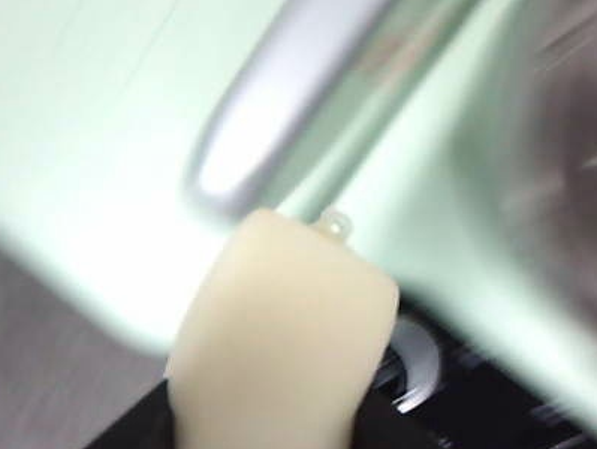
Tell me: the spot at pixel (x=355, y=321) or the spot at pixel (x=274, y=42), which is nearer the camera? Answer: The spot at pixel (x=355, y=321)
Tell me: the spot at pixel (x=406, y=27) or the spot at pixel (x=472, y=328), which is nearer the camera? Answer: The spot at pixel (x=406, y=27)
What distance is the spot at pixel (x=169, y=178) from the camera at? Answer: 210 millimetres
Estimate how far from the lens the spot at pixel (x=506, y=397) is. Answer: 237 millimetres
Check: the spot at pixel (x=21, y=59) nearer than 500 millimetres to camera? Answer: Yes
